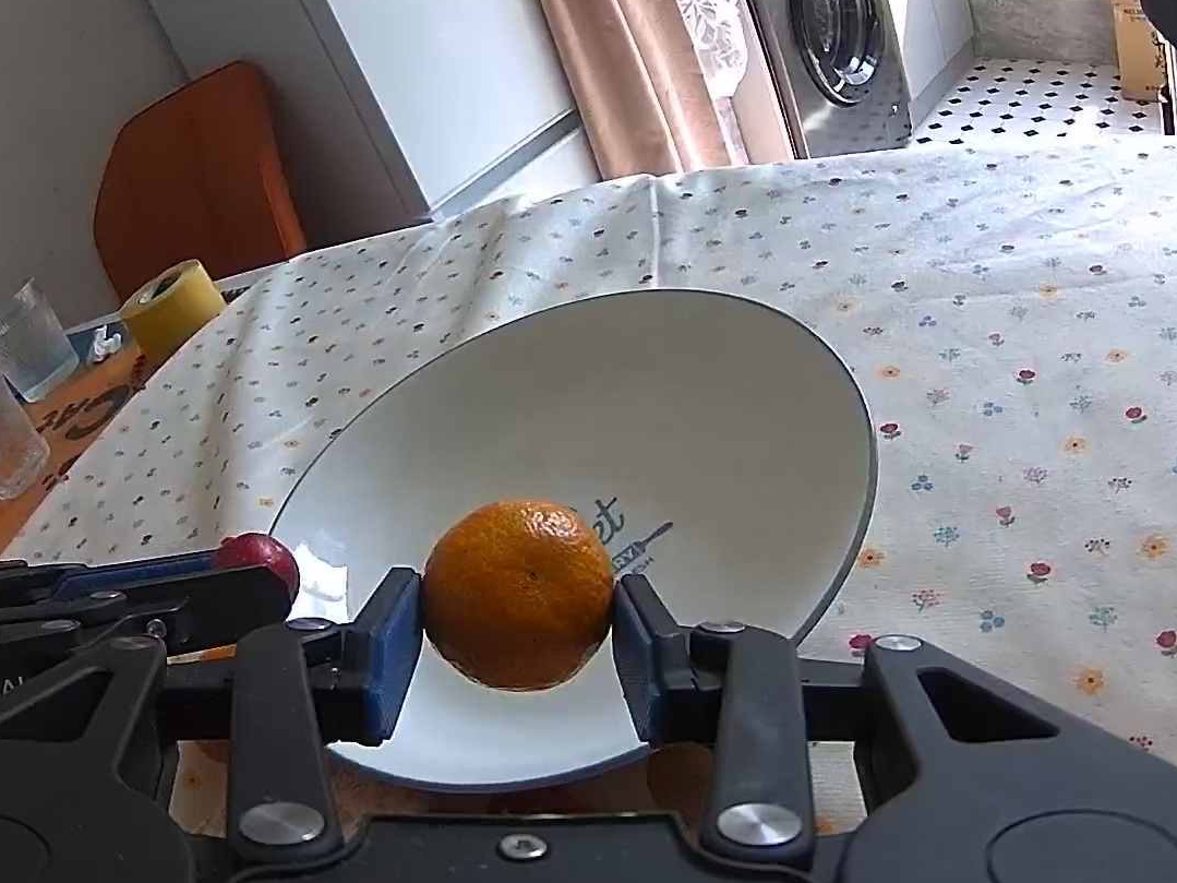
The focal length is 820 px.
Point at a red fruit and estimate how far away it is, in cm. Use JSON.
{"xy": [235, 551], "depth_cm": 19.7}
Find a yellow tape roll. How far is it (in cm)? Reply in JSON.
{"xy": [180, 300], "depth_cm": 59.1}
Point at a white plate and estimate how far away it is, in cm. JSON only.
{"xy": [701, 428], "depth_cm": 28.5}
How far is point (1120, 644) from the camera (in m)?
0.166
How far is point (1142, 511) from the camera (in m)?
0.190
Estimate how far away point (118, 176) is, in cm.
126.2
